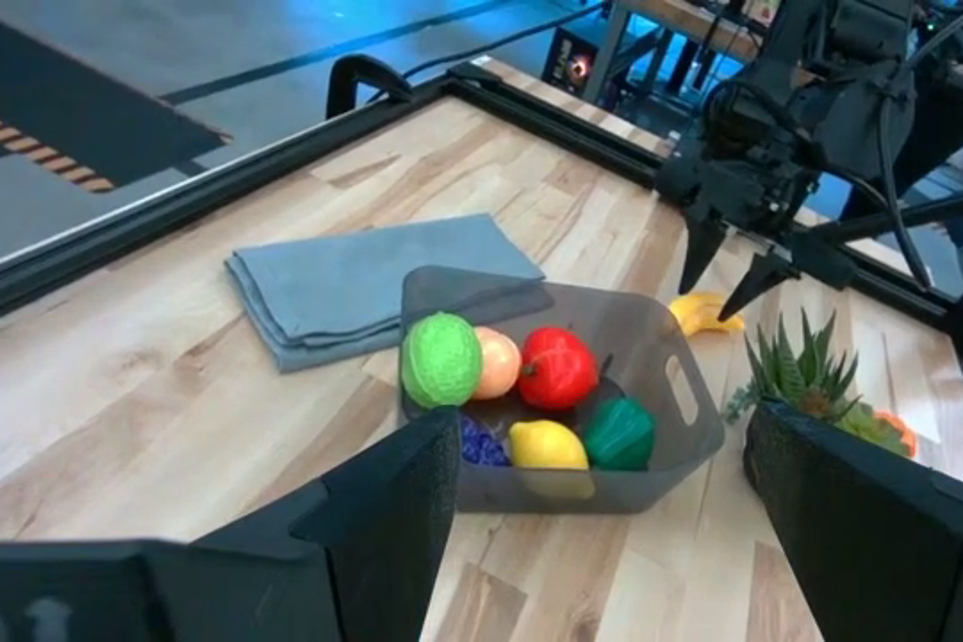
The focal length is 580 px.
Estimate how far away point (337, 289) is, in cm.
43.4
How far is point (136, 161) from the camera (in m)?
1.808
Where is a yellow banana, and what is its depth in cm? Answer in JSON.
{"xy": [696, 309], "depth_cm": 54.0}
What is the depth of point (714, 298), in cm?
55.9
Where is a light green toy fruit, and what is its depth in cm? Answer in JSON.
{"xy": [443, 346], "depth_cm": 33.4}
